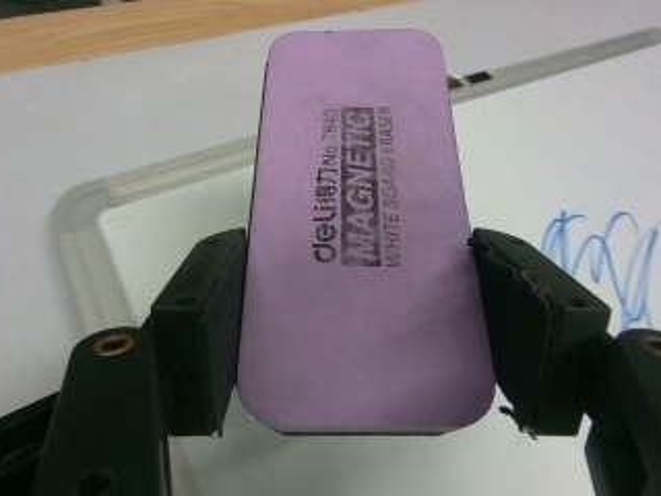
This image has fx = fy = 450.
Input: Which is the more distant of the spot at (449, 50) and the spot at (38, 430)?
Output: The spot at (449, 50).
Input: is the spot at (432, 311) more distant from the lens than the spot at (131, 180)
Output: Nope.
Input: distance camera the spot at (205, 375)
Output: Around 0.070 m.
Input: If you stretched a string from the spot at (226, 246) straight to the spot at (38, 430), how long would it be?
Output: Around 0.042 m.
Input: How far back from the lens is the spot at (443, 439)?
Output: Around 0.158 m.
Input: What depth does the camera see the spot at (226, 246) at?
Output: Around 0.087 m.
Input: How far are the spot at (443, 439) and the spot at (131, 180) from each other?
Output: Around 0.168 m.
